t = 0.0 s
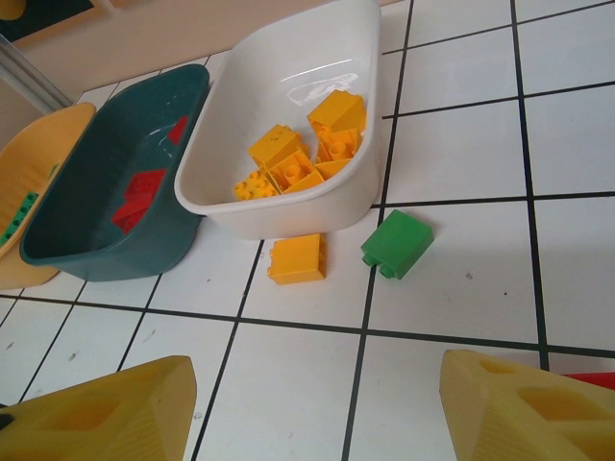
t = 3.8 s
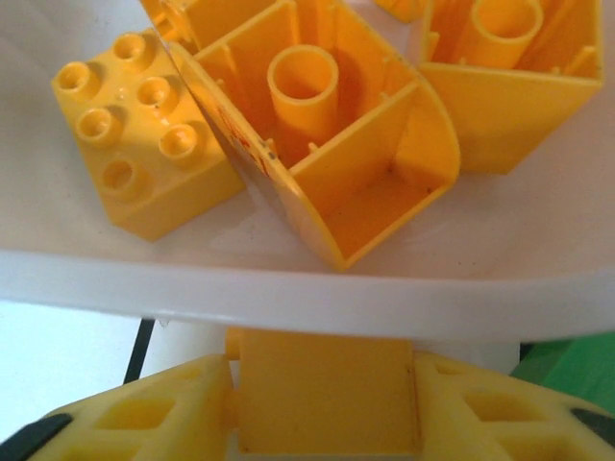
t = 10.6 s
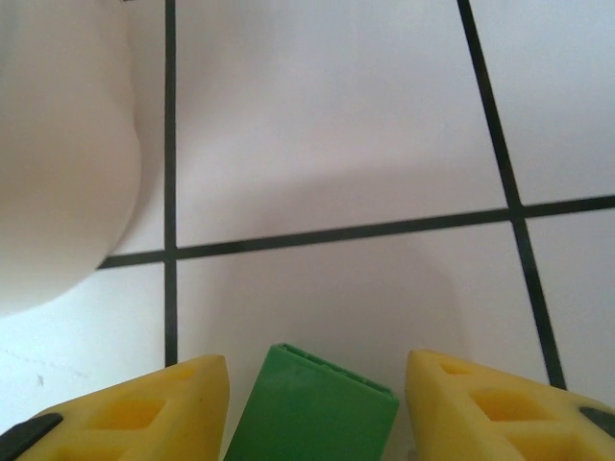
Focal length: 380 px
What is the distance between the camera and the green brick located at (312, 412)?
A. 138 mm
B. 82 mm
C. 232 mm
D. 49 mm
B. 82 mm
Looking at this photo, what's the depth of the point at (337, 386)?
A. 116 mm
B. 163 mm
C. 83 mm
C. 83 mm
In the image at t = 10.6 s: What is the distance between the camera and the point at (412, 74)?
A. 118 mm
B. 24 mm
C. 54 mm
A. 118 mm
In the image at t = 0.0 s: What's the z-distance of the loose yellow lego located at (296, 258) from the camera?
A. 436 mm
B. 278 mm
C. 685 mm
B. 278 mm
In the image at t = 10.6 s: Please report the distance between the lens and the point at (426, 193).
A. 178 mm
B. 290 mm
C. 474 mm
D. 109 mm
D. 109 mm
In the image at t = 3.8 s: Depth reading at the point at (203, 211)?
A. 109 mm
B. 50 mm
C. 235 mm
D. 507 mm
A. 109 mm
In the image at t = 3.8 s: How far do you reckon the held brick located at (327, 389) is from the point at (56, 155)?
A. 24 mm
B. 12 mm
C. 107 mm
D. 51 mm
C. 107 mm
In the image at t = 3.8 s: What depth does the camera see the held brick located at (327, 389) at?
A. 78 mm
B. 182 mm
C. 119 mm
A. 78 mm
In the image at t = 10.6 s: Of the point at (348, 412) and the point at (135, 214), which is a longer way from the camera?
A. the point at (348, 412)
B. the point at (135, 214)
B. the point at (135, 214)
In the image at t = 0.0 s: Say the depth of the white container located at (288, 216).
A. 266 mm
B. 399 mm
A. 266 mm
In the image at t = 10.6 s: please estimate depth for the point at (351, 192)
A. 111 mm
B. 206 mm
A. 111 mm
